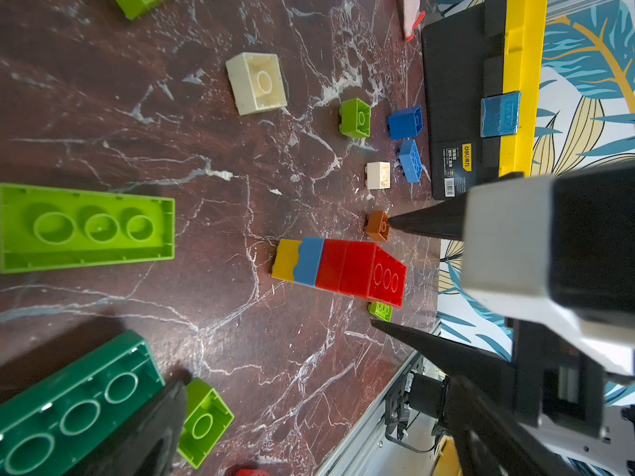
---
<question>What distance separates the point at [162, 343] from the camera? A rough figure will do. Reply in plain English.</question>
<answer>Roughly 161 mm from the viewpoint.</answer>
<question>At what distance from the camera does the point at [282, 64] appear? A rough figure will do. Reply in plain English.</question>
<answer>Roughly 225 mm.</answer>
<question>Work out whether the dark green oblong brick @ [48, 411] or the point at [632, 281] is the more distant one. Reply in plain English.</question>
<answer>The dark green oblong brick @ [48, 411] is further away.</answer>
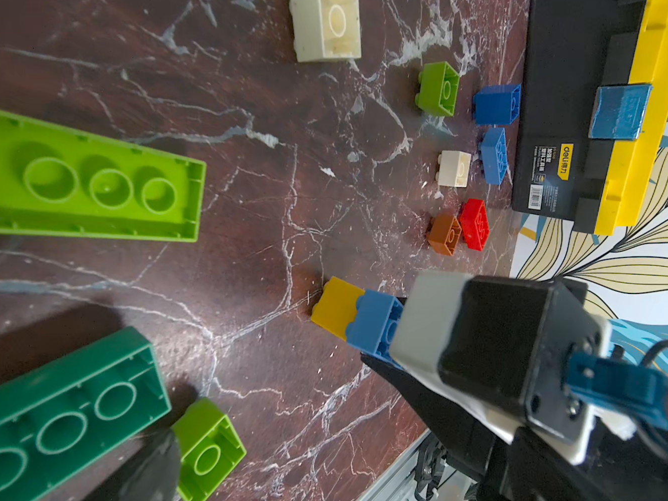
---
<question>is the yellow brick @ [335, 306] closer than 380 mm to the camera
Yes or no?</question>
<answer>yes</answer>
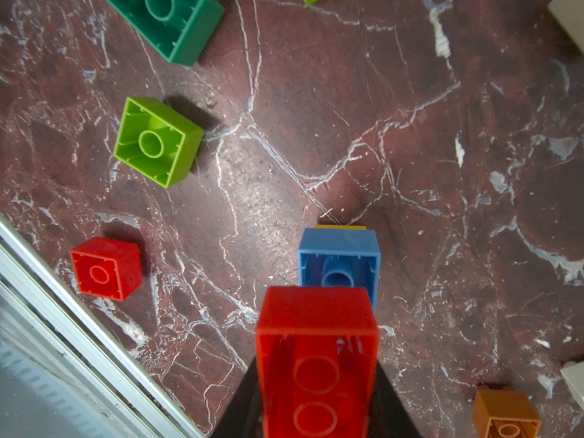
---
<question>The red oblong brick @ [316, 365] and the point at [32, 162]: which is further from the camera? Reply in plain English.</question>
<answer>That's the point at [32, 162].</answer>
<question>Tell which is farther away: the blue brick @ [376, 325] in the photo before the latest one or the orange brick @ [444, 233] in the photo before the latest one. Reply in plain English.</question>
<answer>I'd go with the orange brick.</answer>
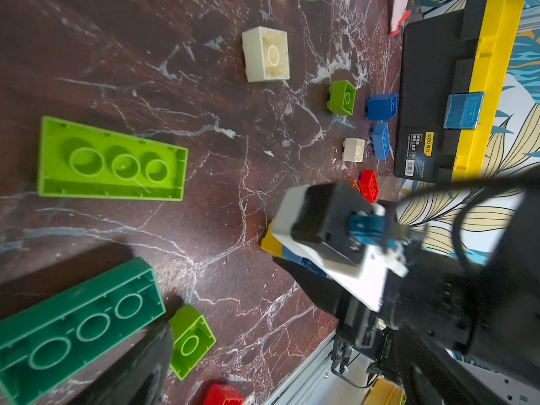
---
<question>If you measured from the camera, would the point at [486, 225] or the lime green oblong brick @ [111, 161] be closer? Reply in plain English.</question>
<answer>The lime green oblong brick @ [111, 161] is closer.</answer>
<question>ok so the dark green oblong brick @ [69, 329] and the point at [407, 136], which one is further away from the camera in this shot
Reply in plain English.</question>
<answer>The point at [407, 136] sits farther back.</answer>
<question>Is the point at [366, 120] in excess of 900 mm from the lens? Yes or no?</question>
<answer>no</answer>
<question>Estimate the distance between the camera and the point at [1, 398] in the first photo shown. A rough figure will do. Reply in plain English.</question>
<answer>Looks like 111 mm.</answer>
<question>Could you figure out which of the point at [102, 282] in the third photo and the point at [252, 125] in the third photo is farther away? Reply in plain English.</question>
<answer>The point at [102, 282] in the third photo is more distant.</answer>
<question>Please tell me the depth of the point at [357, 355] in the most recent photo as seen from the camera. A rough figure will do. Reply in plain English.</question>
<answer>It's about 535 mm away.</answer>
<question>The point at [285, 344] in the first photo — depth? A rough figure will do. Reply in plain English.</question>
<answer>About 251 mm.</answer>
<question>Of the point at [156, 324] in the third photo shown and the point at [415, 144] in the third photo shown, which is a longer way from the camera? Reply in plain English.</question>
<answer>My answer is the point at [156, 324] in the third photo shown.</answer>
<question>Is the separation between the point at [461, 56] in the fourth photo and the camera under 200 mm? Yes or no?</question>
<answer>no</answer>
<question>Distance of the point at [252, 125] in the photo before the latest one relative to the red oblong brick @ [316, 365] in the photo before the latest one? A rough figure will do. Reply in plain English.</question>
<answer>Approximately 119 mm.</answer>
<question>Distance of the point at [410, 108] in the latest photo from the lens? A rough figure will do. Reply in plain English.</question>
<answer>It's roughly 511 mm from the lens.</answer>
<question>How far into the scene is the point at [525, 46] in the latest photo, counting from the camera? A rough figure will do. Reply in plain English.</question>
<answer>The depth is 549 mm.</answer>
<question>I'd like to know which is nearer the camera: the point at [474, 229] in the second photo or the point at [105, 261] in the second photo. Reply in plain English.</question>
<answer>Should be the point at [105, 261] in the second photo.</answer>
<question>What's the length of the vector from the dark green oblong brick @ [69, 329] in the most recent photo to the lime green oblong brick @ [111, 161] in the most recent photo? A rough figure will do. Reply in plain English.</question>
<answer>Roughly 79 mm in a straight line.</answer>
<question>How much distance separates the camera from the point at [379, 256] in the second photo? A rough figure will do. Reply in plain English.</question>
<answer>Estimated at 290 mm.</answer>
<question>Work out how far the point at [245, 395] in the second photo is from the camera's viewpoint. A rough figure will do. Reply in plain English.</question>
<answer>201 mm or so.</answer>
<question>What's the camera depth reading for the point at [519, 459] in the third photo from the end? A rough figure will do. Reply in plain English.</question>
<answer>Close to 88 mm.</answer>
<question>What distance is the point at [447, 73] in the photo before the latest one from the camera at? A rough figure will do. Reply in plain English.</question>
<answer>That's 118 mm.</answer>
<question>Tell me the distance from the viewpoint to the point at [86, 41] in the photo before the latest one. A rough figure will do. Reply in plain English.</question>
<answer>148 mm, roughly.</answer>
